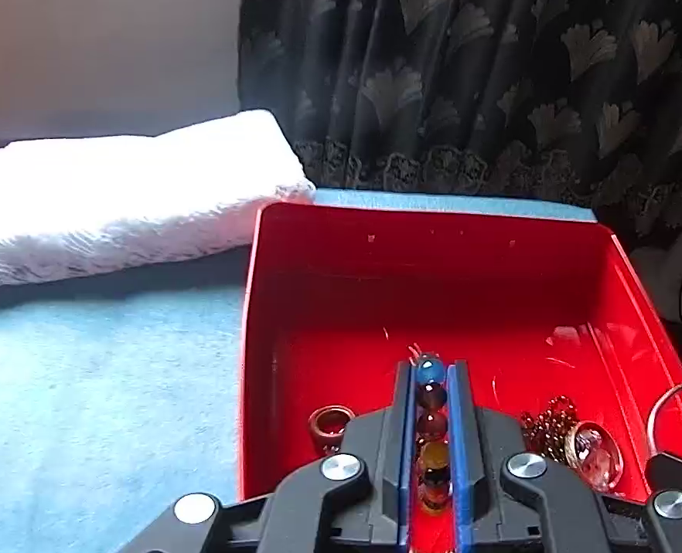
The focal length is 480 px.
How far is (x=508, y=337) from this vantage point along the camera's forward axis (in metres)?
0.317

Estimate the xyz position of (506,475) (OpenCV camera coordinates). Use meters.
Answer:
(0.028, 0.035, 0.074)

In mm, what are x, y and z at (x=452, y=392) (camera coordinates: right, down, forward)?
(25, 27, 105)

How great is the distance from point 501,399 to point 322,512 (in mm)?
243

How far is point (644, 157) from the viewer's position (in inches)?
38.00

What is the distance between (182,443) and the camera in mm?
248

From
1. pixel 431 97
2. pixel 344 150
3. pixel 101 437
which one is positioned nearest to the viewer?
pixel 101 437

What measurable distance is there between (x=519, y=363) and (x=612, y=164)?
0.848 metres

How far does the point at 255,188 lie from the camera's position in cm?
31.9

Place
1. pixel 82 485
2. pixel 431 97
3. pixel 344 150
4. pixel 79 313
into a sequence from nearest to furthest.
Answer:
pixel 82 485 → pixel 79 313 → pixel 431 97 → pixel 344 150

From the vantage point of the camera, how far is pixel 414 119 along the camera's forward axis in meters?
0.826

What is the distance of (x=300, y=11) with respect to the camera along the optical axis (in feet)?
2.427

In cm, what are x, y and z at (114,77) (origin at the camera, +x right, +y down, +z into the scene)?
(-51.3, -41.3, 88.5)

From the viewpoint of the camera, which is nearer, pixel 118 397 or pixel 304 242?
pixel 118 397

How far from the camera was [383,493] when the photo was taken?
77mm

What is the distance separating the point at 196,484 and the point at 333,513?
0.633 feet

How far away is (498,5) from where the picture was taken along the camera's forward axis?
68.9cm

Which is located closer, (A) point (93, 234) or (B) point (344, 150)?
(A) point (93, 234)

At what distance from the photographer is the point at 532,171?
1062mm

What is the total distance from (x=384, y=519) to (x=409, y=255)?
26.0 cm

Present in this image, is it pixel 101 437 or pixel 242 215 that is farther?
pixel 242 215

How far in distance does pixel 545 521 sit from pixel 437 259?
27.3cm

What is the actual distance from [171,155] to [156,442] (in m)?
0.220
